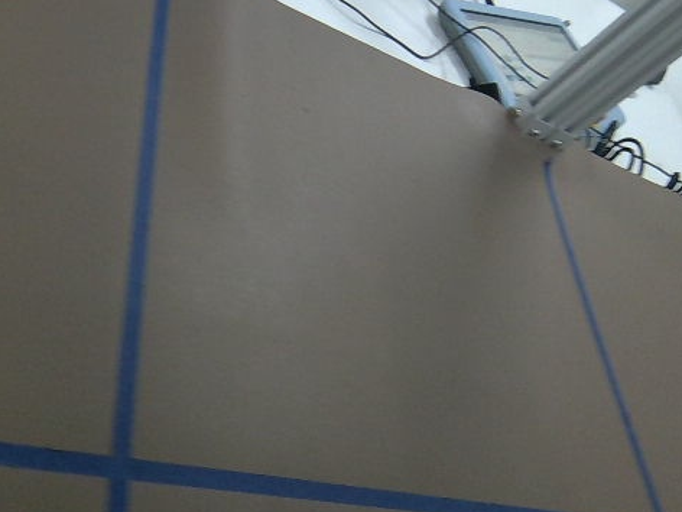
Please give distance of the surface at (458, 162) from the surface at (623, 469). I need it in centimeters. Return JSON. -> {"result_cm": 28}
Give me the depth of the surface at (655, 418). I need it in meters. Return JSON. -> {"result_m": 0.57}
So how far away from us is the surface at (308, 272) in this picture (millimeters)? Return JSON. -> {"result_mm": 436}
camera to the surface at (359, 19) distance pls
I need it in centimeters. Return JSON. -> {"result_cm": 84}
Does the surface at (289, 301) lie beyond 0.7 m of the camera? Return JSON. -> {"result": false}
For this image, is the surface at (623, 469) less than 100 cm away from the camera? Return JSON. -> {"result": true}
